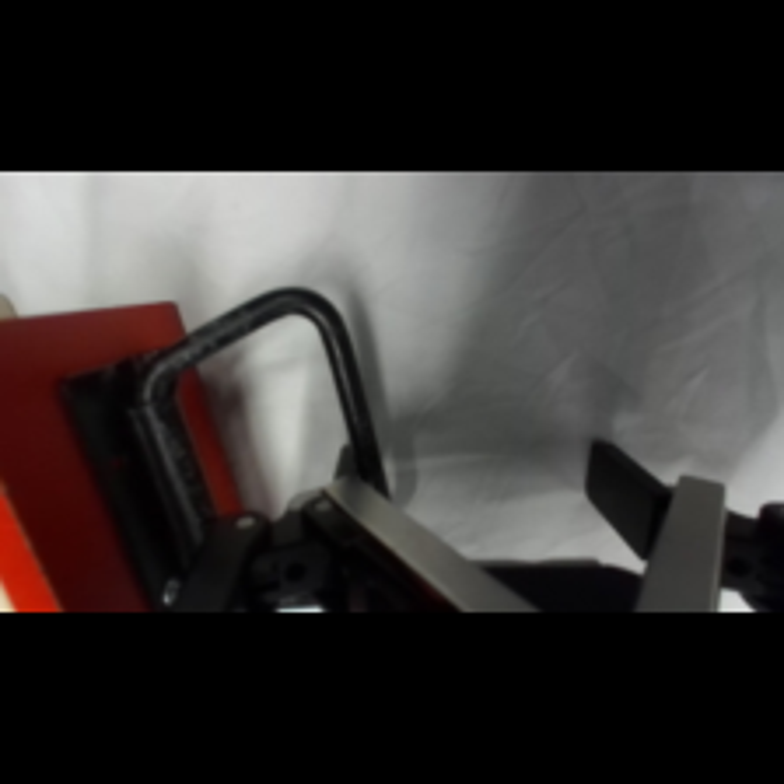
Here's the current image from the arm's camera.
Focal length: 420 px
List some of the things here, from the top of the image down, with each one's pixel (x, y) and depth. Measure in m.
1. black metal handle: [155, 397], 0.116 m
2. red box: [61, 547], 0.093 m

